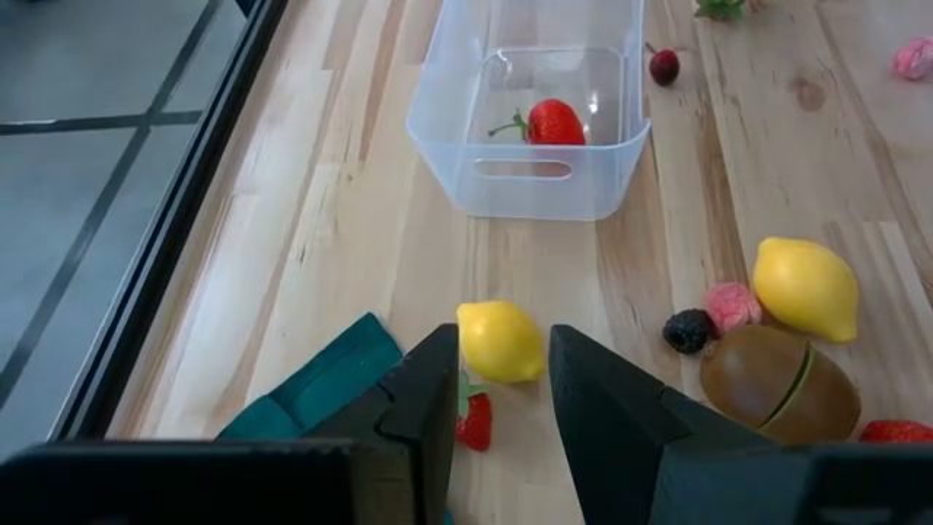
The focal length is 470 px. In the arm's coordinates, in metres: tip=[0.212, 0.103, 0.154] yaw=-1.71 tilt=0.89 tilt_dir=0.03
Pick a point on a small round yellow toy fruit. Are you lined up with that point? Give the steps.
Small round yellow toy fruit: at (500, 336)
Going straight down, the gripper lands at: (553, 458)
Gap right in the picture ≈ -0.022 m
Gap up in the picture ≈ 0.058 m
Picture right, in the arm's axes = (cos(yaw), sin(yaw)) = (cos(-1.71), sin(-1.71)) = (-0.139, -0.990)
Picture up, in the arm's axes = (-sin(yaw), cos(yaw)) = (0.990, -0.139)
Move = gap right × picture right + gap up × picture up = -0.022 × (-0.139, -0.990) + 0.058 × (0.990, -0.139) = (0.060, 0.014) m
New position = tip + move = (0.212, 0.103) + (0.060, 0.014) = (0.272, 0.117) m
Distance to move = √(0.060² + 0.014²) = 0.062 m
Lined up (within 0.02 m)? 0.062 ≥ 0.02, so no
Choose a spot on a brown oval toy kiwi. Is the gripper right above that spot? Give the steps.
Brown oval toy kiwi: at (776, 385)
Going straight down, the gripper lands at: (553, 458)
Gap right in the picture ≈ 0.106 m
Gap up in the picture ≈ 0.022 m
Picture right, in the arm's axes = (cos(yaw), sin(yaw)) = (cos(-1.71), sin(-1.71)) = (-0.139, -0.990)
Picture up, in the arm's axes = (-sin(yaw), cos(yaw)) = (0.990, -0.139)
Move = gap right × picture right + gap up × picture up = 0.106 × (-0.139, -0.990) + 0.022 × (0.990, -0.139) = (0.007, -0.108) m
New position = tip + move = (0.212, 0.103) + (0.007, -0.108) = (0.219, -0.005) m
Distance to move = √(0.007² + (-0.108)²) = 0.108 m
Lined up (within 0.02 m)? 0.108 ≥ 0.02, so no
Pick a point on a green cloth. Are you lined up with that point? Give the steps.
Green cloth: at (360, 355)
Going straight down, the gripper lands at: (553, 458)
Gap right in the picture ≈ -0.116 m
Gap up in the picture ≈ 0.064 m
Picture right, in the arm's axes = (cos(yaw), sin(yaw)) = (cos(-1.71), sin(-1.71)) = (-0.139, -0.990)
Picture up, in the arm's axes = (-sin(yaw), cos(yaw)) = (0.990, -0.139)
Move = gap right × picture right + gap up × picture up = -0.116 × (-0.139, -0.990) + 0.064 × (0.990, -0.139) = (0.079, 0.106) m
New position = tip + move = (0.212, 0.103) + (0.079, 0.106) = (0.291, 0.209) m
Distance to move = √(0.079² + 0.106²) = 0.132 m
Lined up (within 0.02 m)? 0.132 ≥ 0.02, so no
